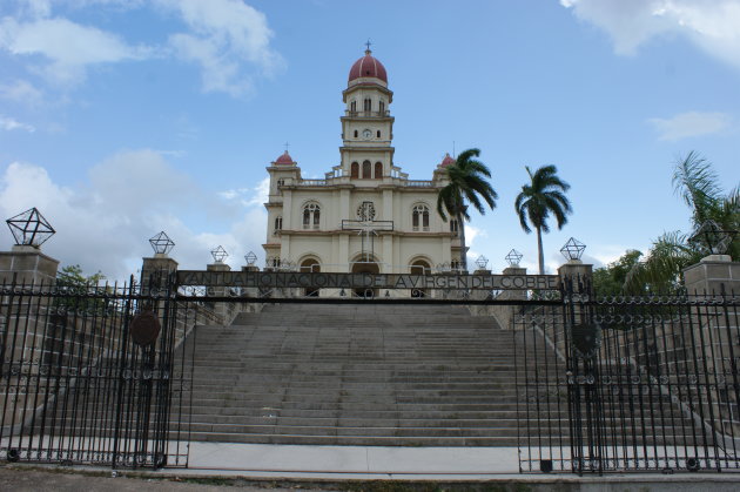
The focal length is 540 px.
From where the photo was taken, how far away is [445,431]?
33.5 feet

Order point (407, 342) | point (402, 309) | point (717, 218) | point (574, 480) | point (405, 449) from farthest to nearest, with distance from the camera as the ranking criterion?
point (402, 309)
point (407, 342)
point (717, 218)
point (405, 449)
point (574, 480)

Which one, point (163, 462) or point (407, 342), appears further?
point (407, 342)

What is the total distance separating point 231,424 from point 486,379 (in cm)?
573

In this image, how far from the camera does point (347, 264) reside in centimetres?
3869

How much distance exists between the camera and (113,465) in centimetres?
674

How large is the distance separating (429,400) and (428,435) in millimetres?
1430

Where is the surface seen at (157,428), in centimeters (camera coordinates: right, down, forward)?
(-270, 232, 682)

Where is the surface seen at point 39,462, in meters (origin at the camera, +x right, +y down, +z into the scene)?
(-4.29, 2.80, 6.95)

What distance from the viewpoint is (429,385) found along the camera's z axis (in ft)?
40.0

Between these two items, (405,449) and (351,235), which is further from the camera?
(351,235)

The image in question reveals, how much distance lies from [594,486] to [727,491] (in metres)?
1.63

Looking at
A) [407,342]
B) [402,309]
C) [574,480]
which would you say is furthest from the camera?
[402,309]

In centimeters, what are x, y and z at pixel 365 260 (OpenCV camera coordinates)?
(-30, 103, 3928)

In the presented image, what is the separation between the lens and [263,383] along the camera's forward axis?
12352 mm

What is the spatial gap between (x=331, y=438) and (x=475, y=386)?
3.83 metres

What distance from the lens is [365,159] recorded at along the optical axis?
42.6 metres

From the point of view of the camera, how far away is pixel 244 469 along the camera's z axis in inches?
273

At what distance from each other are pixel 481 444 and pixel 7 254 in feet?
30.9

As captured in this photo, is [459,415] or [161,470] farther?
[459,415]

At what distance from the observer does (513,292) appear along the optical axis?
730 inches

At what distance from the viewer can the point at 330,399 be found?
11469 millimetres

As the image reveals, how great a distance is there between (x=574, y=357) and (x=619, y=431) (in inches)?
170
